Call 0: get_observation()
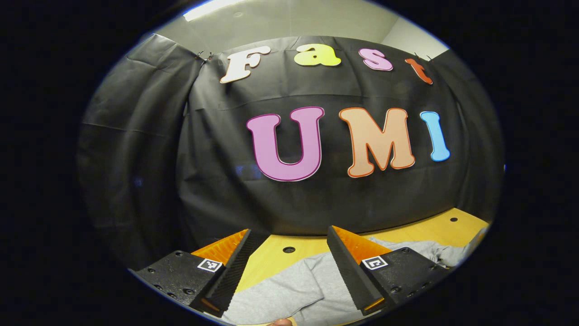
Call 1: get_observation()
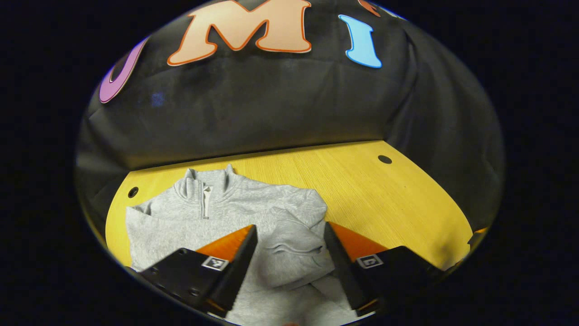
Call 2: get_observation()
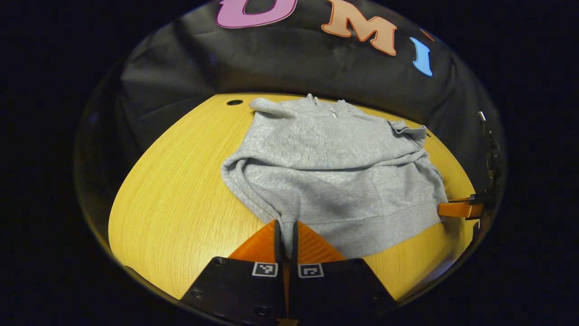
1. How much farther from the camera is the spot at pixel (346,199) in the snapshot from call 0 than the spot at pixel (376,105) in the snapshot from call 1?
5.4 in
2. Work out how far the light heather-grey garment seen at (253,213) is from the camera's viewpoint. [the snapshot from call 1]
~10.4 in
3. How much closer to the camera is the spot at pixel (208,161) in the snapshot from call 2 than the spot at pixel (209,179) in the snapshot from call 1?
4.0 in
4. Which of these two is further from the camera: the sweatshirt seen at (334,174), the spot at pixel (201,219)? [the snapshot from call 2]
The sweatshirt seen at (334,174)
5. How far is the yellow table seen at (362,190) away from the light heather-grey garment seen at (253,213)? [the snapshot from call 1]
~10.1 in
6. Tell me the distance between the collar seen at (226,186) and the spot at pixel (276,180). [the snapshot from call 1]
~4.7 in
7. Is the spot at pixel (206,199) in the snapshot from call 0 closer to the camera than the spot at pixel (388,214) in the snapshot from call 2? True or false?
False
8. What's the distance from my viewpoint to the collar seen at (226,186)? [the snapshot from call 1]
~11.9 in
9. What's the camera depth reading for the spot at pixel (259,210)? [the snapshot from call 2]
~5.9 in
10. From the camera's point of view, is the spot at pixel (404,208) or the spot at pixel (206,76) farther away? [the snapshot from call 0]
The spot at pixel (206,76)
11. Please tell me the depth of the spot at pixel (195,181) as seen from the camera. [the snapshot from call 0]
~23.9 in
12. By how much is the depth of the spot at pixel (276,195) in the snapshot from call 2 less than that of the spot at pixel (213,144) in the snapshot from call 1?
8.0 in
